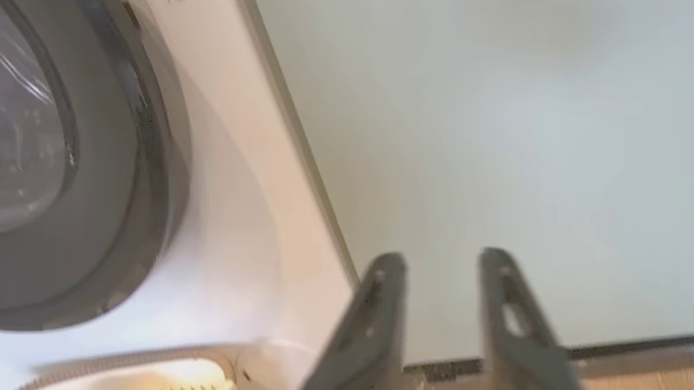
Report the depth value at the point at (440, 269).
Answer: 52cm
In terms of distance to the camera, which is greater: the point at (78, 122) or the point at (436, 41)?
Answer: the point at (78, 122)
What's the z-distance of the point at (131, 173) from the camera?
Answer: 47cm
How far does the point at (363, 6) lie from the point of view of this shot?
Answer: 39cm
